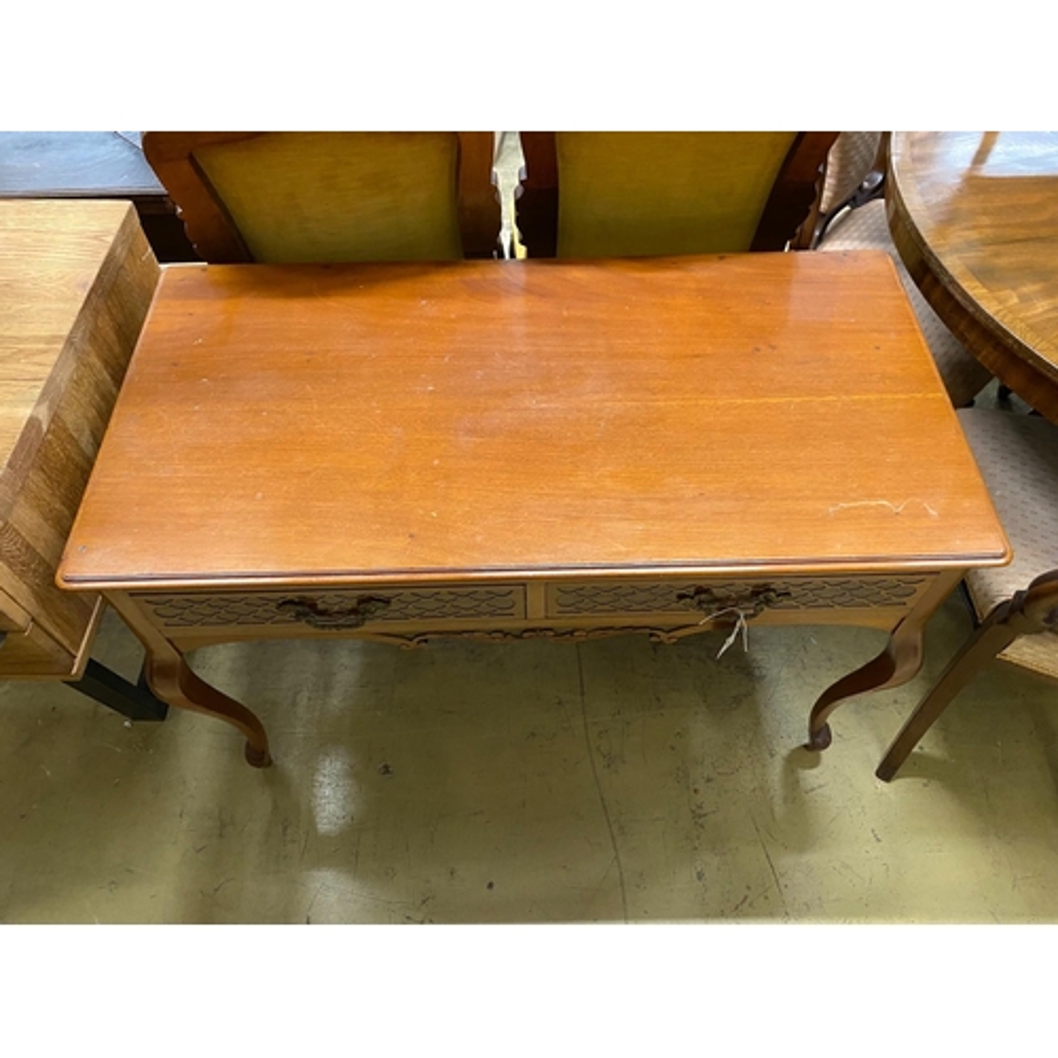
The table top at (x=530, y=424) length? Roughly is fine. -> 1.0 m
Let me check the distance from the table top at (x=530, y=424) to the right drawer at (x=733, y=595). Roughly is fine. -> 0.3 m
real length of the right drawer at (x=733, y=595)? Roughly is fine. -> 0.5 m
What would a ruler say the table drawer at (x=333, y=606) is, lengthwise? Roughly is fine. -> 0.5 m
